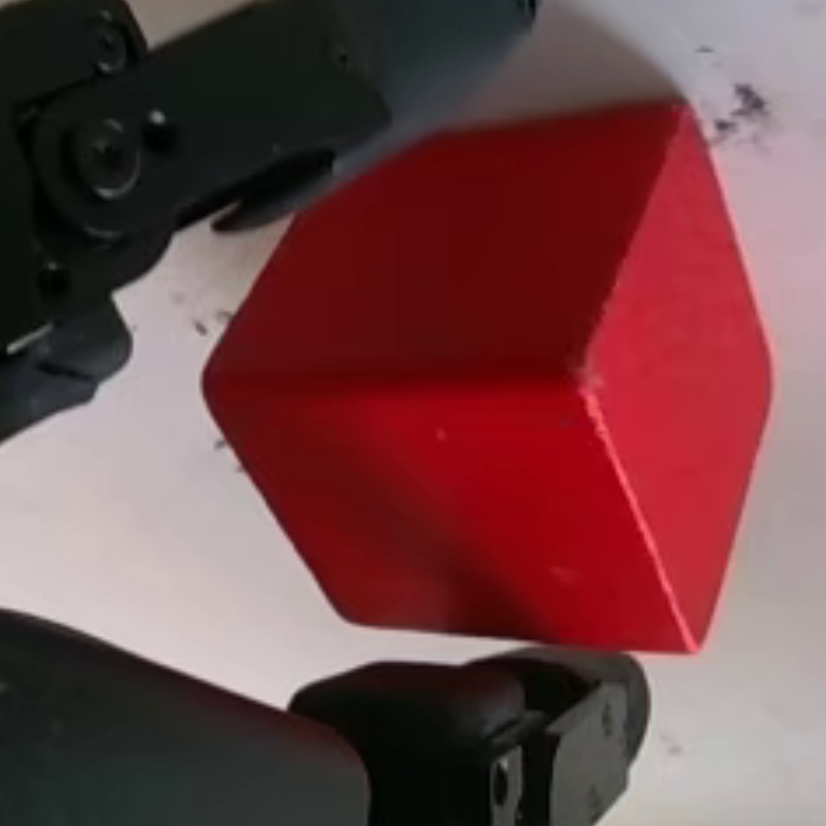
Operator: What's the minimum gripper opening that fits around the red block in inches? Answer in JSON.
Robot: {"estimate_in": 2.8}
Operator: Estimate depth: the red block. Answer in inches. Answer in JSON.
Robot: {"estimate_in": 5.4}
